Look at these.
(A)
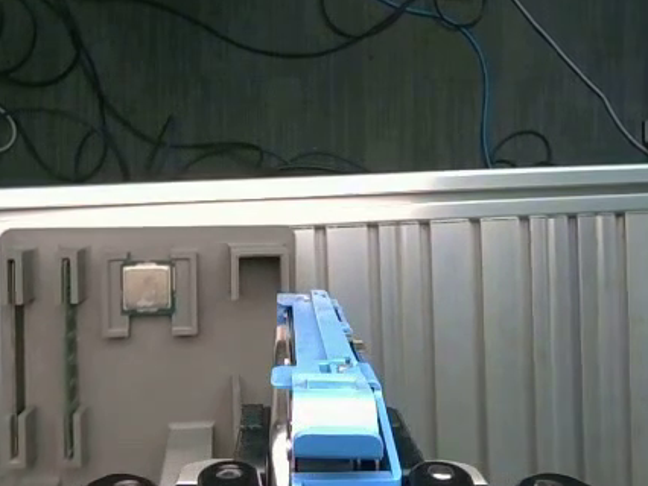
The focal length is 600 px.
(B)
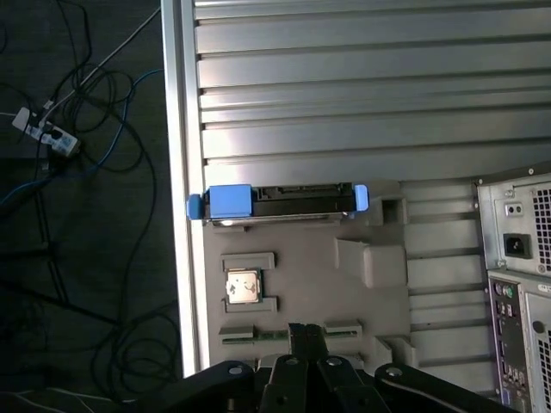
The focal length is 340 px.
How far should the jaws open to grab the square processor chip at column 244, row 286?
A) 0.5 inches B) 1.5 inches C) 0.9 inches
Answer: B
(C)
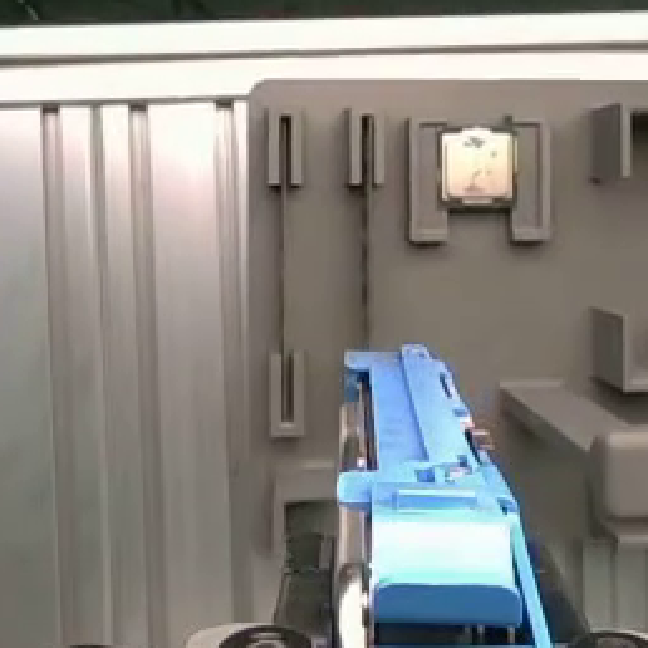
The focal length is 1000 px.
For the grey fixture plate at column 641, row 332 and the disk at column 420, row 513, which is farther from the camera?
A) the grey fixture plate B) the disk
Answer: A
